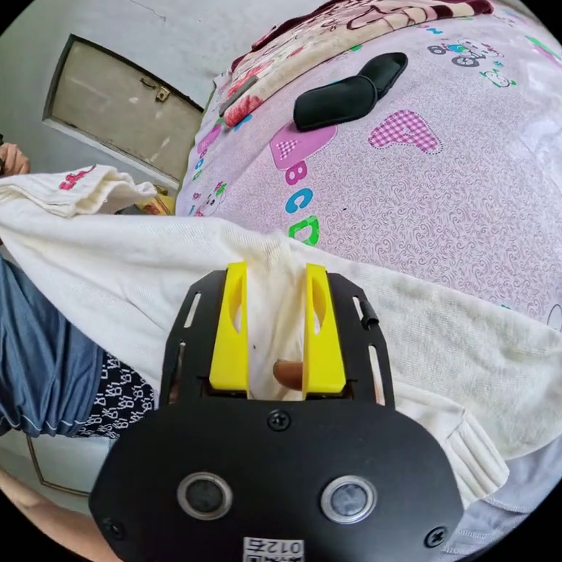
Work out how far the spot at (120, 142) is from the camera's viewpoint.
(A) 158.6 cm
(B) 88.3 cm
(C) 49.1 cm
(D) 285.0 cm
A
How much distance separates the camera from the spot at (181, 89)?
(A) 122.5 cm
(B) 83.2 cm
A
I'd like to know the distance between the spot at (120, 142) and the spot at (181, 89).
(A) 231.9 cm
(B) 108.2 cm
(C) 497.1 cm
B
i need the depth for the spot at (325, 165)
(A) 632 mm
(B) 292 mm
B
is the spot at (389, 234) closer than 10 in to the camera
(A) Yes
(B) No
A
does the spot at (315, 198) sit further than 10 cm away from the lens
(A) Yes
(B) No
A
